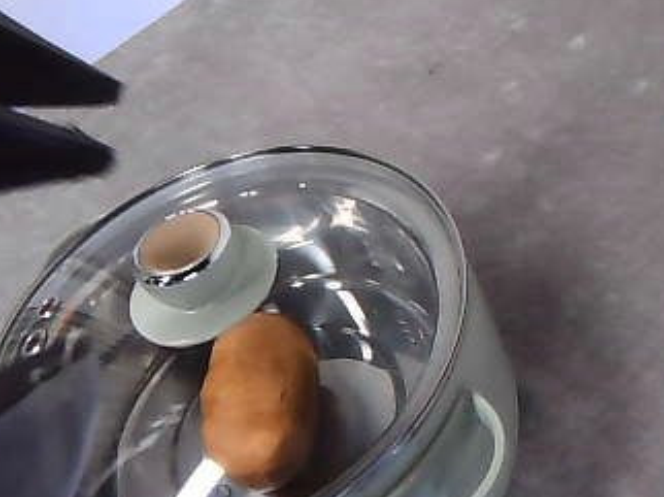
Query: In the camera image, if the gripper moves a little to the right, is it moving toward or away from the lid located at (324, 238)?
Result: Away from.
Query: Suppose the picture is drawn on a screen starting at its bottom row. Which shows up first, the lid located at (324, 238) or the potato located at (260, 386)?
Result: The potato.
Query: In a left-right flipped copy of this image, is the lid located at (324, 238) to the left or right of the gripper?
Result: Right.
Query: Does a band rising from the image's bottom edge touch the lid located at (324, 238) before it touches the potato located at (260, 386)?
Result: No.
